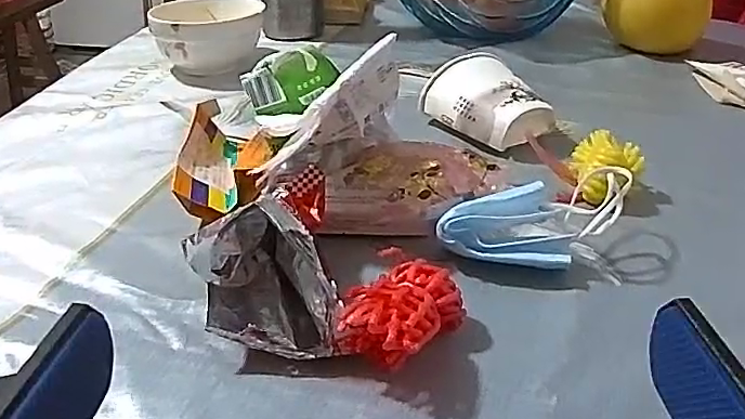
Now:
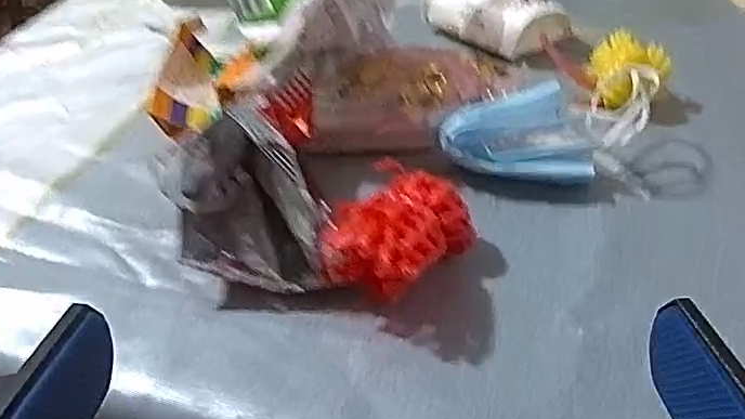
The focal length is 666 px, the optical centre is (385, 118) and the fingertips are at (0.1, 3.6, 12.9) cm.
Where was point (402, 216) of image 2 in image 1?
[404, 299]
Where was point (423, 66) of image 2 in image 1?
[422, 162]
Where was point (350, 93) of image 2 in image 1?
[354, 181]
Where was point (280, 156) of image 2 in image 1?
[301, 242]
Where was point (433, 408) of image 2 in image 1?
out of view
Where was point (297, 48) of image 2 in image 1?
[310, 141]
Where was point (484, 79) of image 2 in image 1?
[475, 174]
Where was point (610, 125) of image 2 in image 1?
[587, 218]
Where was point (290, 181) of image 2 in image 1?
[308, 264]
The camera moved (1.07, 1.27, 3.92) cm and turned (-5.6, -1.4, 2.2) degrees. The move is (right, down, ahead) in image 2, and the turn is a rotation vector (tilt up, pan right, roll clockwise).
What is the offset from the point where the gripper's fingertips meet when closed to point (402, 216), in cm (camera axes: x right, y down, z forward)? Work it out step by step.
Same point in image 1: (404, 299)
Lens distortion: small
With the camera's turn undone = (404, 299) rotated by (5.6, 1.4, -2.2) degrees = (425, 230)
Shift in x = 425 - 402 = 23 px
Pixels from centre = 425 - 385 = 40 px
Depth = (focal length * move right - pixels from centre * move ahead) / shift = (666 * 1.07 - 40 * 3.92) / 23 = (712.62 - 156.8) / 23 = 555.82 / 23 = 24.2 cm
Right of the camera = (x - centre x) * depth / focal length = (402 - 385) * 24.2 / 666 = 0.6 cm
Down from the camera = (y - centre y) * depth / focal length = (216 - 118) * 24.2 / 666 = 3.6 cm
Offset = (right, down, depth) - fingertips = (0.6, 3.6, 24.2) - (0.1, 3.6, 12.9) = (0.5, 0.0, 11.3) cm
Would the fingertips close on that exact spot? no
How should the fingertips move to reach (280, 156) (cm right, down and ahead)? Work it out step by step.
Same point in image 1: (301, 242)
Lens distortion: small
With the camera's turn undone = (301, 242) rotated by (5.6, 1.4, -2.2) degrees = (322, 178)
Shift in x = 322 - 280 = 42 px
Pixels from centre = 322 - 385 = -63 px
Depth = (focal length * move right - pixels from centre * move ahead) / shift = (666 * 1.07 - (-63) * 3.92) / 42 = (712.62 - (-246.96)) / 42 = 959.58 / 42 = 22.8 cm
Right of the camera = (x - centre x) * depth / focal length = (280 - 385) * 22.8 / 666 = -3.6 cm
Down from the camera = (y - centre y) * depth / focal length = (156 - 118) * 22.8 / 666 = 1.3 cm
Offset = (right, down, depth) - fingertips = (-3.6, 1.3, 22.8) - (0.1, 3.6, 12.9) = (-3.7, -2.3, 9.9) cm
Would the fingertips close on that exact spot? no
